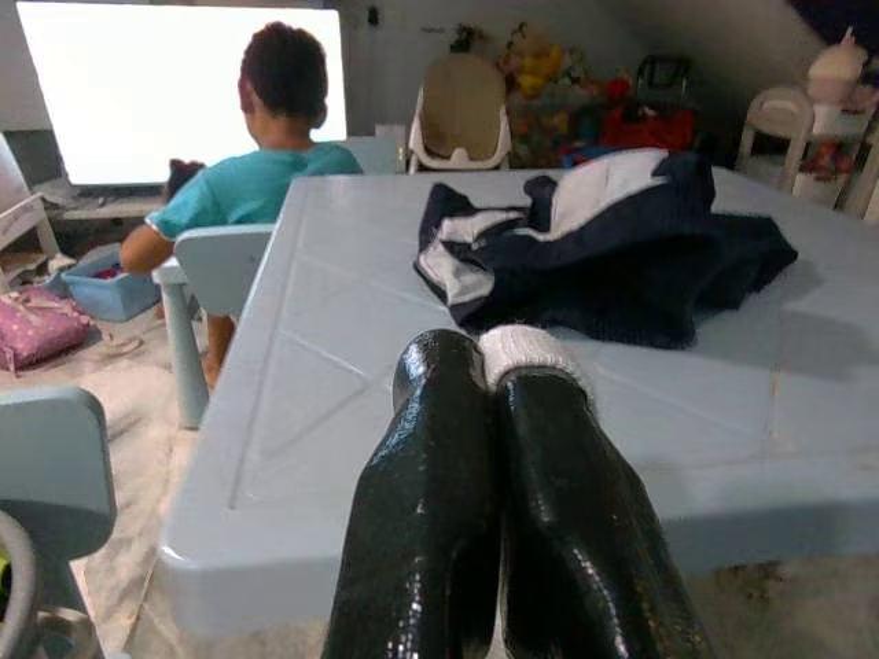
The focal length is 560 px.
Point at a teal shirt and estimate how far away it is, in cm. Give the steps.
Location: (242, 191)
Endpoints: (243, 156), (260, 222)
Size in the image = sqrt((260 - 243)^2 + (222 - 156)^2) = 68 px
Physical size ≈ 12.5 cm
Distance from the camera = focal length * physical size / size in the image = 560 * 12.5 / 68 = 102.9 cm
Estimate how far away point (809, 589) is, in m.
0.987
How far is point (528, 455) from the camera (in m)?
0.065
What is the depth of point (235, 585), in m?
0.240
